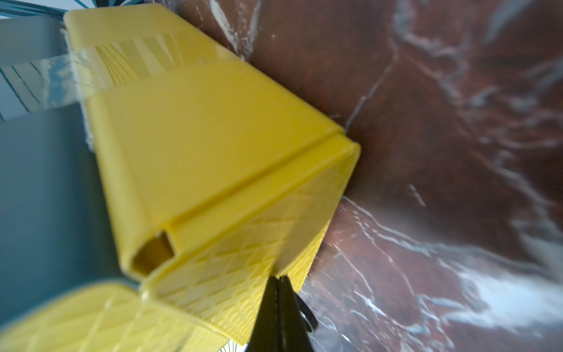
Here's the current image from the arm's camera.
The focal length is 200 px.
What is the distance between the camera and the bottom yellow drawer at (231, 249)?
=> 2.2 inches
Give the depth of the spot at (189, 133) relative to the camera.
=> 2.5 inches
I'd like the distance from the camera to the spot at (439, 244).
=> 2.6 inches
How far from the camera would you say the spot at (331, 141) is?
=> 2.6 inches
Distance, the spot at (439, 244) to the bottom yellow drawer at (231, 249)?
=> 2.6 inches
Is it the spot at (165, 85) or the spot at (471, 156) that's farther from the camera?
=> The spot at (165, 85)
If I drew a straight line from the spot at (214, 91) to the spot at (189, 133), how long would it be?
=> 1.0 inches
